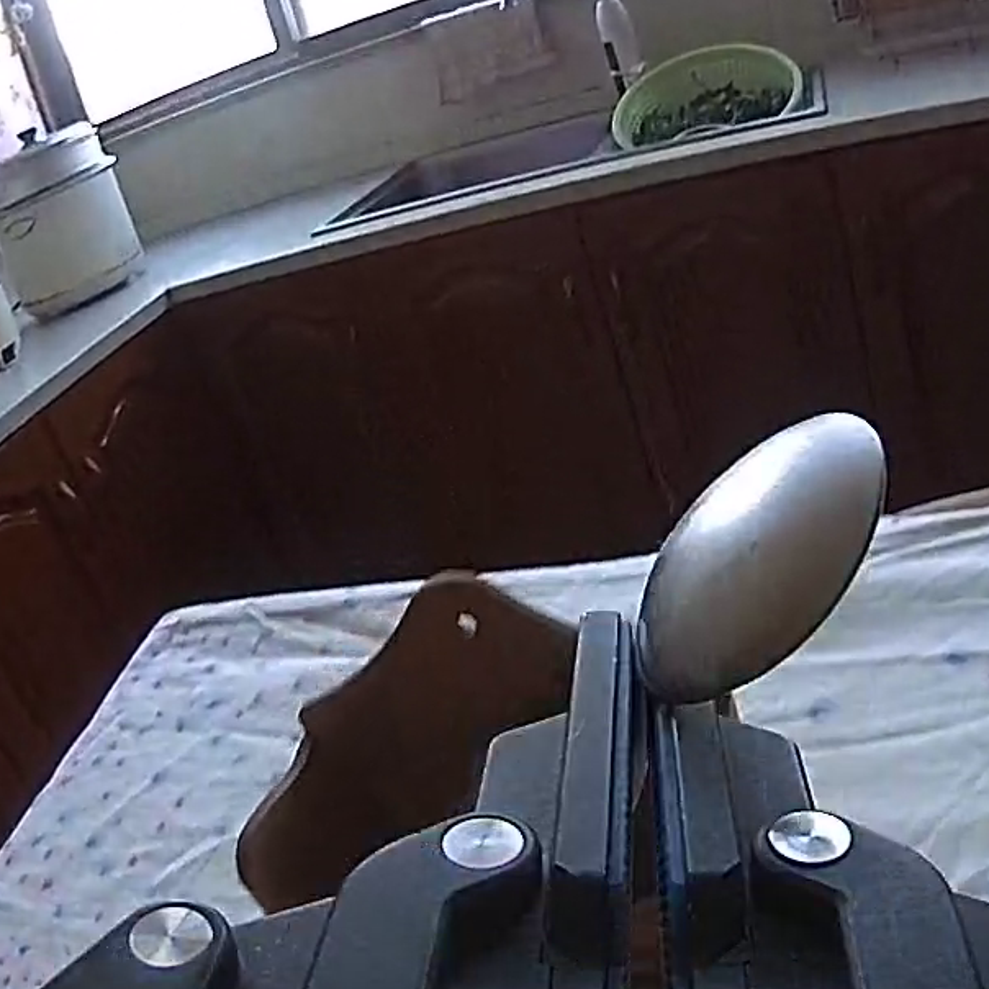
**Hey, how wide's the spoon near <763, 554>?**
1.9 centimetres

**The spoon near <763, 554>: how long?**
3.6 centimetres

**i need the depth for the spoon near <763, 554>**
10.2 centimetres

